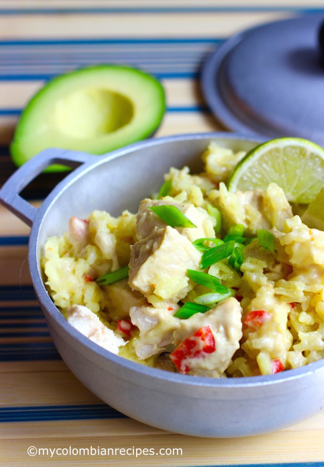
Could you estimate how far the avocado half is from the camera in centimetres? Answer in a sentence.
That's 52.7 cm.
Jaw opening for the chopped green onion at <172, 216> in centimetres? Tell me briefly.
0.9 cm wide.
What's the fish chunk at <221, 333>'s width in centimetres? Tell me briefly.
Approximately 3.5 cm.
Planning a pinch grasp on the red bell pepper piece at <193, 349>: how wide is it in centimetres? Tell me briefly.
About 1.0 cm.
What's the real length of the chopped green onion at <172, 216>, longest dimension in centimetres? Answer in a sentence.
It comes to about 2.2 cm.
